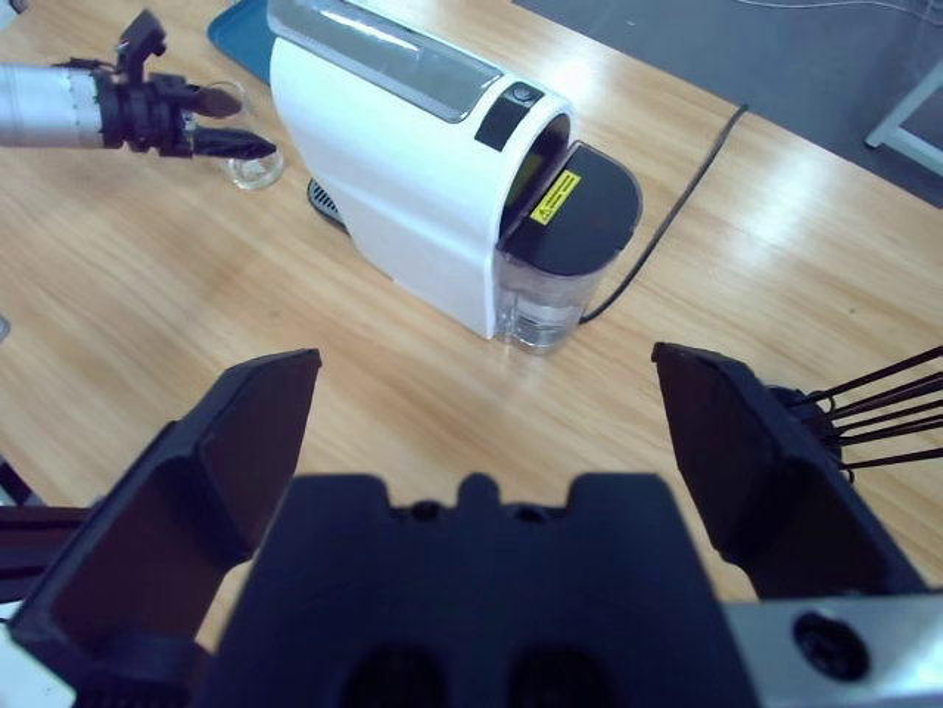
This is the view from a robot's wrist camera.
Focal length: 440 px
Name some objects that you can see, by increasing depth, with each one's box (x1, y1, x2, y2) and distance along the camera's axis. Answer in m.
white coffee machine: [268, 0, 641, 351]; 0.263 m
blue tray: [208, 0, 276, 84]; 0.581 m

